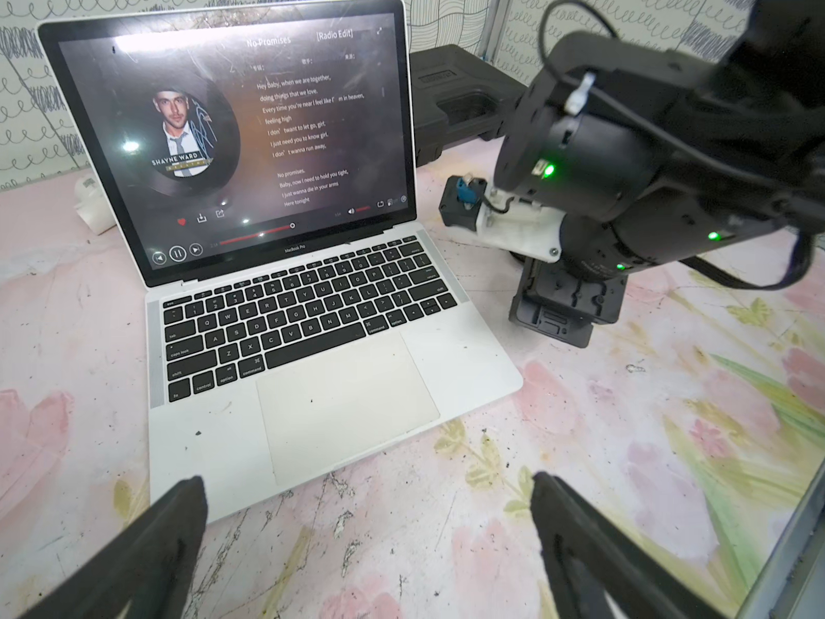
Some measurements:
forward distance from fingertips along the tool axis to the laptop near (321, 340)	209 mm
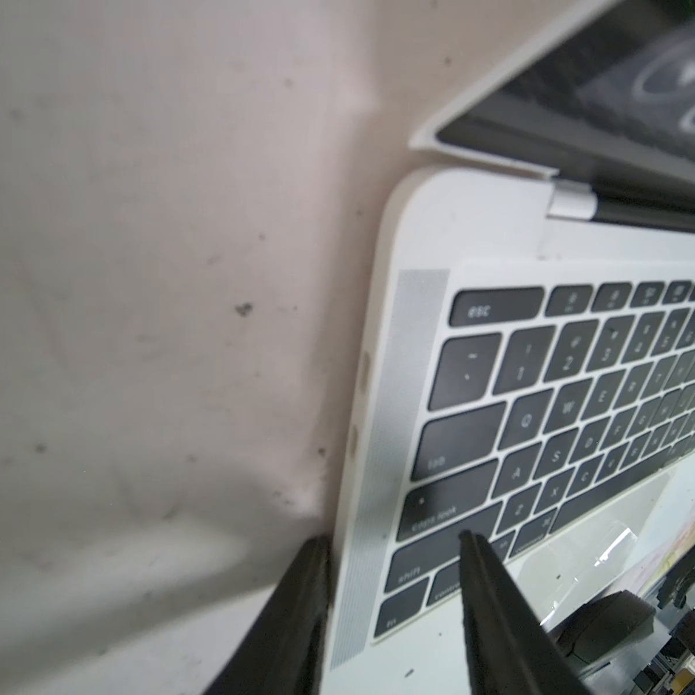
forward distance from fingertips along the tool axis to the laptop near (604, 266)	24 mm
